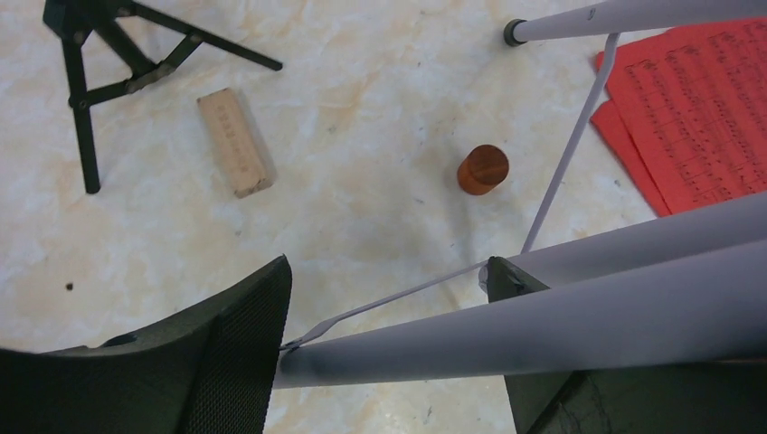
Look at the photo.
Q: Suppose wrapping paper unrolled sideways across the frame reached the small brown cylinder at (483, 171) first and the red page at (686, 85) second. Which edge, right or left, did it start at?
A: Left
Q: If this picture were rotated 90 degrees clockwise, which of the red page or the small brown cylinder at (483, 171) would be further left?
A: The small brown cylinder
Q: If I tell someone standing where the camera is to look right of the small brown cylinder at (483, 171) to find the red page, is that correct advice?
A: Yes
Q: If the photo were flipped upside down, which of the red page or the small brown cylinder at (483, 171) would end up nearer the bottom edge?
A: The red page
